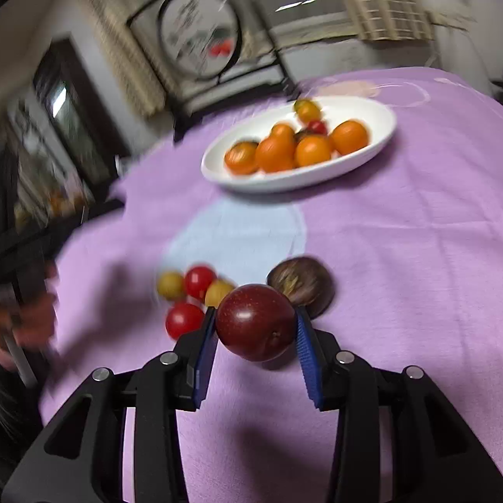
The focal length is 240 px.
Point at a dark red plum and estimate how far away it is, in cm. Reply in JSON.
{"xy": [255, 322], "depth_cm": 10.0}
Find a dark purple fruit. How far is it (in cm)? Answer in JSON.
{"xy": [306, 284], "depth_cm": 13.2}
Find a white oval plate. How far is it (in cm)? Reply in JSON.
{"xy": [377, 115], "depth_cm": 24.0}
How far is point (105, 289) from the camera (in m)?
0.252
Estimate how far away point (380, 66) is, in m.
0.732
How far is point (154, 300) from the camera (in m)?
0.201
